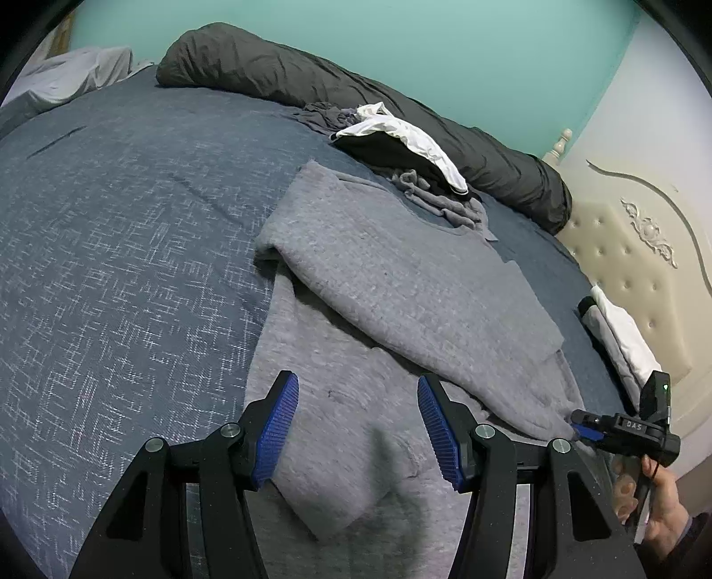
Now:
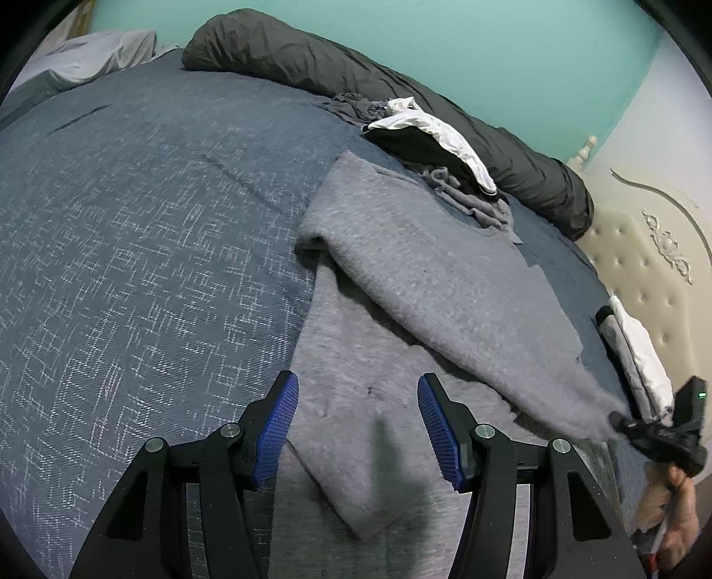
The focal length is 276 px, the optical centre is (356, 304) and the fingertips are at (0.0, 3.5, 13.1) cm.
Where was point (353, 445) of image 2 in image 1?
[309, 447]
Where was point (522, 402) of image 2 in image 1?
[489, 401]
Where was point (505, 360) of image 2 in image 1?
[471, 357]
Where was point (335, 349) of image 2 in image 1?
[289, 354]
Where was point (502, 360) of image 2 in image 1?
[468, 357]
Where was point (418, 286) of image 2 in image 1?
[378, 289]
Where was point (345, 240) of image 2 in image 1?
[298, 249]
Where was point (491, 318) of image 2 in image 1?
[459, 316]
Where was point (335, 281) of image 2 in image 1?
[291, 289]
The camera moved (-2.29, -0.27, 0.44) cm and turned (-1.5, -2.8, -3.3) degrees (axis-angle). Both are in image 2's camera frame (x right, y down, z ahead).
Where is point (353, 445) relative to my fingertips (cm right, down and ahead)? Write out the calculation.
In image 1: (309, 447)
Lens distortion: too large to triangulate
Estimated depth: about 14.6 cm
Right of the camera: about -0.2 cm
Down from the camera: about 8.2 cm
Offset = (right, down, depth) - fingertips = (-0.2, 8.2, 14.6) - (0.0, 3.5, 13.1) = (-0.2, 4.7, 1.5) cm
Between the fingers? no
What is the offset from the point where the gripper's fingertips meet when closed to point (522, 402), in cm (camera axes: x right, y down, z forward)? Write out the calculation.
In image 1: (489, 401)
Lens distortion: too large to triangulate
Estimated depth: about 20.7 cm
Right of the camera: about 15.2 cm
Down from the camera: about 9.0 cm
Offset = (right, down, depth) - fingertips = (15.2, 9.0, 20.7) - (0.0, 3.5, 13.1) = (15.2, 5.5, 7.6) cm
Between the fingers? no
